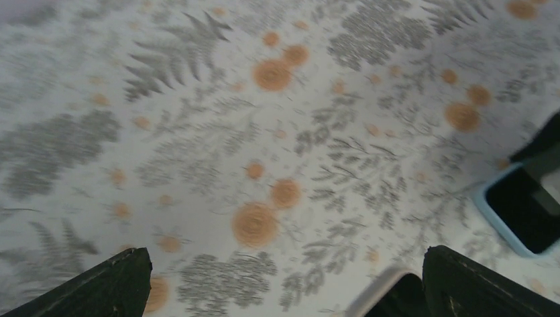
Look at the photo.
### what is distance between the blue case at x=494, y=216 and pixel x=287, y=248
20.0 centimeters

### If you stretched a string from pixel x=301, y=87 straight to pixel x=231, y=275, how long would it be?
21.1 centimeters

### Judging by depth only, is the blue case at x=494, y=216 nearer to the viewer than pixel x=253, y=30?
Yes

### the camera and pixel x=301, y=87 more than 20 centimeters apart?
Yes

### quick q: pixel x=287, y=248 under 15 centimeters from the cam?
No

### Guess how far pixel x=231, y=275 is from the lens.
25.2 centimeters

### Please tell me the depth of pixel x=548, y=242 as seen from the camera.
26.5 centimeters

